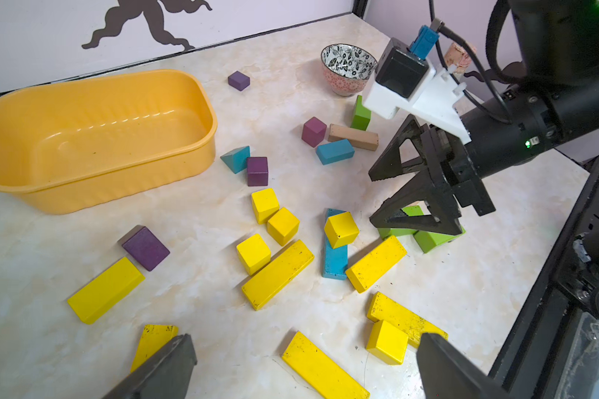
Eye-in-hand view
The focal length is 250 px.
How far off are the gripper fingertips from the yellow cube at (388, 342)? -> ~20.0 cm.
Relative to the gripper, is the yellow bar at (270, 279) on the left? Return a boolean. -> True
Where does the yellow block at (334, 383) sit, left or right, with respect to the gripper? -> Right.
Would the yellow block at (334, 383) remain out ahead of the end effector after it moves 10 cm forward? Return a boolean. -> False
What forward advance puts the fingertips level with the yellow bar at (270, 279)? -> ~15.9 cm.
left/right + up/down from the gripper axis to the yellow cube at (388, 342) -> 8.8 cm to the right / 14.4 cm down.
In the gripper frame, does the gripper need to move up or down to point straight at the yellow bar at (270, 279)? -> Down.
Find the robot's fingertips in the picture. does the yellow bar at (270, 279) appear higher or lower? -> Higher.
